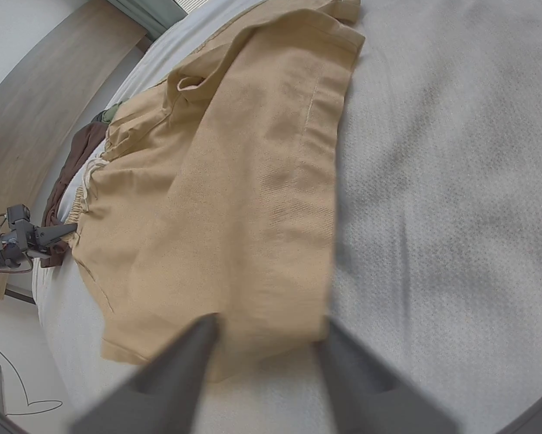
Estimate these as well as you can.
- Tell me which of the spot at [430, 322] and the spot at [205, 201] is more distant from the lens.
- The more distant is the spot at [205, 201].
- Of the two, the spot at [382, 14] and the spot at [397, 215], which is closest to the camera?
- Pretty sure it's the spot at [397, 215].
- How far is the spot at [323, 5] from where the picture was taken? Round it.
- Estimated at 0.14 m.
- How far would I have to move to get from the spot at [252, 28] to the spot at [397, 215] in a straight line? Round it.
- 0.15 m
